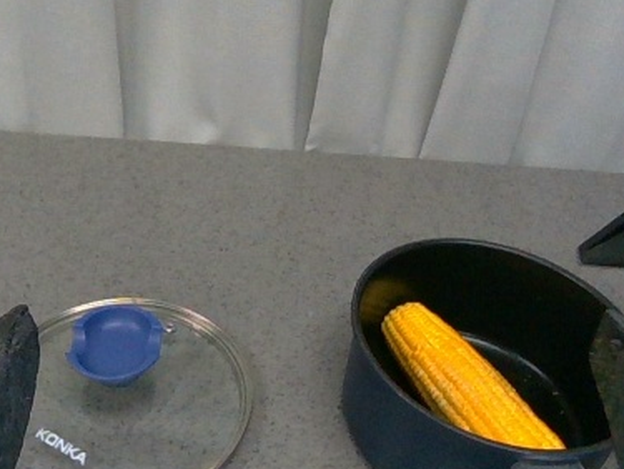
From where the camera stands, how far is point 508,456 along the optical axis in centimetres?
33.6

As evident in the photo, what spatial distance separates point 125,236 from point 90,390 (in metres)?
0.173

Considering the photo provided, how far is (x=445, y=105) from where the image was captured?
69.7 centimetres

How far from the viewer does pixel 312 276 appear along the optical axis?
0.554m

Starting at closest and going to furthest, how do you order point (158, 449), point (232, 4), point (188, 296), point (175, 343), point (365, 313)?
point (158, 449), point (365, 313), point (175, 343), point (188, 296), point (232, 4)

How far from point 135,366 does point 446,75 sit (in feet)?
1.435

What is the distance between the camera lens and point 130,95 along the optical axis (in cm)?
68.4

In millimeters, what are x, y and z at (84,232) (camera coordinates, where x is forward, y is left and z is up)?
(565, 199, 2)

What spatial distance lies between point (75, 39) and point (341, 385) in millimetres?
426

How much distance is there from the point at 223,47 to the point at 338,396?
36.7cm

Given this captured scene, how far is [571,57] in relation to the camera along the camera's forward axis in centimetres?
68.3

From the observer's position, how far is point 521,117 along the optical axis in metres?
0.713

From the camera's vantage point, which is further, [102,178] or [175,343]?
[102,178]

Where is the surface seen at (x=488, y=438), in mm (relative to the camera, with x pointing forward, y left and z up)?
(337, -85, -99)

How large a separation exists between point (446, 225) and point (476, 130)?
5.38 inches

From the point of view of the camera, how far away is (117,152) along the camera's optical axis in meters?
0.678

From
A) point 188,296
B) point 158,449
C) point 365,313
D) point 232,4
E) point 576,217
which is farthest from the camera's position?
point 576,217

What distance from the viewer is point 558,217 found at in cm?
67.4

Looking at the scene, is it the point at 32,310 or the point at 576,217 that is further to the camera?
the point at 576,217

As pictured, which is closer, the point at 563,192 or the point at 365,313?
the point at 365,313

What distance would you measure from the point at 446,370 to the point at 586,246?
0.105 m

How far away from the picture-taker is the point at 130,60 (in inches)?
25.99

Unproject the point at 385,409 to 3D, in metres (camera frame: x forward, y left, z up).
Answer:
(0.370, -0.039, -0.095)
